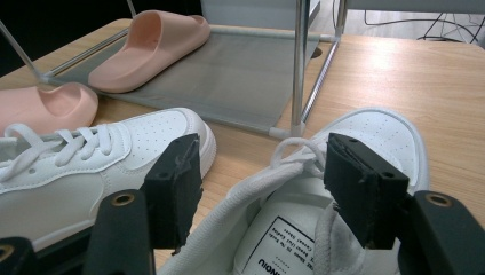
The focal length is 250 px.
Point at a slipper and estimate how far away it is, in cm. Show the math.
Pixel: (166, 33)
Edge pixels: (89, 83), (191, 16)
Apparent size = √((191 − 89)² + (83 − 16)²) = 122 px
Actual size ≈ 21.4 cm
Distance from the camera = focal length × actual size / apparent size = 250 × 21.4 / 122 = 43.9 cm
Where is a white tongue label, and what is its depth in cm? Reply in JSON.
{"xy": [281, 254], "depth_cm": 13.9}
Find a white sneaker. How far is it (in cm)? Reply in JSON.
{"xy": [64, 169], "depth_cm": 18.1}
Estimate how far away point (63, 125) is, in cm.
30.7
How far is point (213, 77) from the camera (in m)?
0.396
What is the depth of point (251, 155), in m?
0.274
